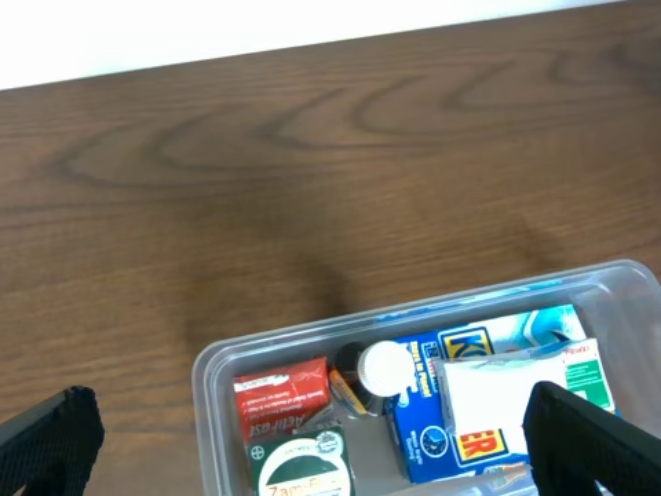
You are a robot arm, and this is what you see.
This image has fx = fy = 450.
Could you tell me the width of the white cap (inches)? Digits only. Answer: 1.3
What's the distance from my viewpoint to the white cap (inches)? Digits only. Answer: 10.0
